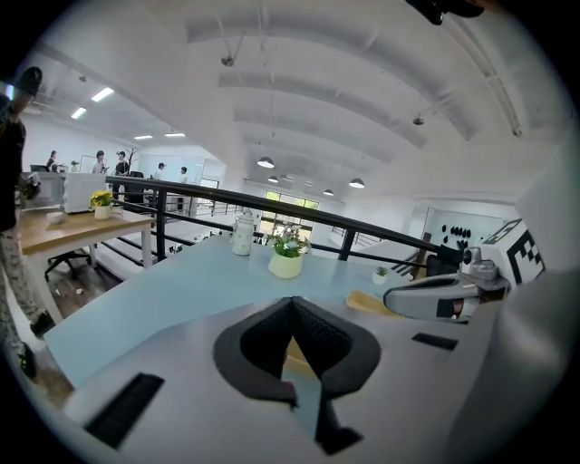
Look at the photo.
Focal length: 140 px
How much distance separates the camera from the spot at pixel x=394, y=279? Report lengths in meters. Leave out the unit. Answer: 0.65
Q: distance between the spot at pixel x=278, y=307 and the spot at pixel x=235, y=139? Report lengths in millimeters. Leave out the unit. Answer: 5375
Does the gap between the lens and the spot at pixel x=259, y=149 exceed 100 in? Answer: Yes.
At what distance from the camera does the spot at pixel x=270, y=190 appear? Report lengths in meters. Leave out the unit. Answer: 6.48
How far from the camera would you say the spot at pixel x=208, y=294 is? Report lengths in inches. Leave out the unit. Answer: 11
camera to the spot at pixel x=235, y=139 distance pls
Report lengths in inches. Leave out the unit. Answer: 157
